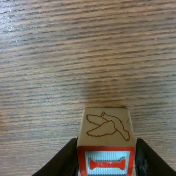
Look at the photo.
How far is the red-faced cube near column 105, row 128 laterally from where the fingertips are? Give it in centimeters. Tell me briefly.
0.1 cm to the left, roughly.
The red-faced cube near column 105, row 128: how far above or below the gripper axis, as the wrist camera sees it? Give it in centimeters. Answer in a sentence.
Go 1.5 cm up.
